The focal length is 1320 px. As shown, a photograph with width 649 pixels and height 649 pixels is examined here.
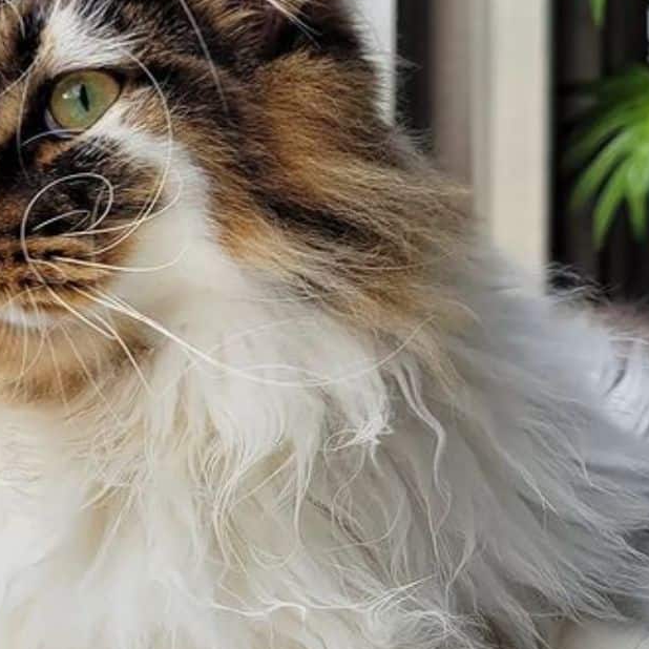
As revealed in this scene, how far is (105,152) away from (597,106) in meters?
1.90

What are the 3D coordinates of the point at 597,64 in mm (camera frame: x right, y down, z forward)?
(567, -541, 2743)

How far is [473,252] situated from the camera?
2.93 ft

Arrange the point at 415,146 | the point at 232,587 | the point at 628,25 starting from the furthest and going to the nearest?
the point at 628,25 > the point at 415,146 > the point at 232,587

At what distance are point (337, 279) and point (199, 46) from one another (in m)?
0.17

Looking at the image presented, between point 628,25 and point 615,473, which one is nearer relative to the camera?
point 615,473

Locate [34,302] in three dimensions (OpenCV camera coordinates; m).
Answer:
(-0.16, -0.01, 0.74)

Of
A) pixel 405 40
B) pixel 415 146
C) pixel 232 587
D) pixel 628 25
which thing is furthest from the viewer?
pixel 628 25

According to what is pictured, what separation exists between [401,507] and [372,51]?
12.4 inches

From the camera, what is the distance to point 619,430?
102 centimetres

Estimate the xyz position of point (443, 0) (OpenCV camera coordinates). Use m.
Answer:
(0.22, -0.59, 2.39)

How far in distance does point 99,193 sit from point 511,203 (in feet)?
5.06

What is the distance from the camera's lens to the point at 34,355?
76cm

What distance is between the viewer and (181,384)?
30.5 inches

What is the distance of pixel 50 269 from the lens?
2.43 ft

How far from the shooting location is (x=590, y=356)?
50.1 inches

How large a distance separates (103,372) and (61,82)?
18cm

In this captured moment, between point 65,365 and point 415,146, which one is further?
point 415,146

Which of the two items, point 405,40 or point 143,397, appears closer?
point 143,397

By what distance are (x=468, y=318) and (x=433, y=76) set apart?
5.50ft

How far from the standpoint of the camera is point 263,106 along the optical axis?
805 mm

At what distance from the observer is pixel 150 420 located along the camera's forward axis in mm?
776

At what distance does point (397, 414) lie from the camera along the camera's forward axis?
805mm
